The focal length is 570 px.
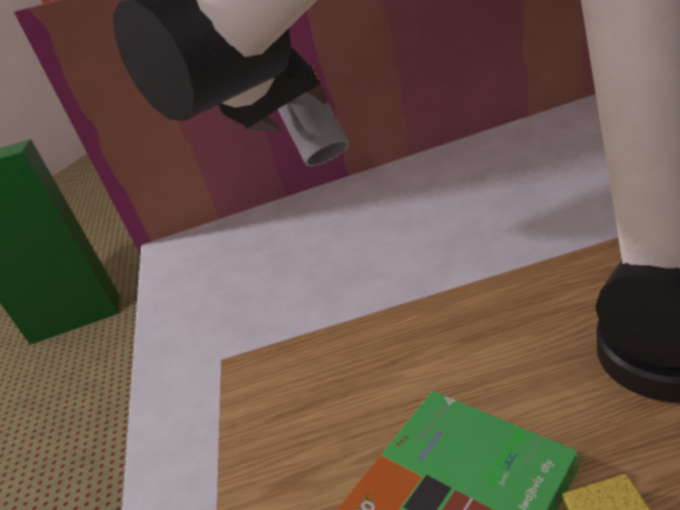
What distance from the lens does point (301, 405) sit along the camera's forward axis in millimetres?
665

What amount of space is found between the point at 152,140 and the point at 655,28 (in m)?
0.84

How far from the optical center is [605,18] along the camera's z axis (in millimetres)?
415

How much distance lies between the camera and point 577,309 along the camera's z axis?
0.68m

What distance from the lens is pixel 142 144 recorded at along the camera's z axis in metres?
1.03

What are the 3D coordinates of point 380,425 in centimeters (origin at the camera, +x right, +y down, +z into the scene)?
(4.4, 18.2, 61.1)

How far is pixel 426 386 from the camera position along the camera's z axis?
2.098 feet

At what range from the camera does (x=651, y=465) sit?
1.619 feet

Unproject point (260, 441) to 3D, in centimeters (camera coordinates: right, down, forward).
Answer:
(-8.5, 20.3, 63.7)

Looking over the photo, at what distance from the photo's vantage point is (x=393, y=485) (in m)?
0.52

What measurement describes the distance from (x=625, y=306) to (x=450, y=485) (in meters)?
0.23

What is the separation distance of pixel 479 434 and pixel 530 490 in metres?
0.07

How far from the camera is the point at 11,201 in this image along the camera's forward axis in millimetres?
2111

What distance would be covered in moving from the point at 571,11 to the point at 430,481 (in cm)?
98.6

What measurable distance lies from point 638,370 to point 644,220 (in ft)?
0.52

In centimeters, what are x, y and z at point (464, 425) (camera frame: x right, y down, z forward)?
(12.1, 16.5, 55.0)

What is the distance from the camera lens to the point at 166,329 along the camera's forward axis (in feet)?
2.83
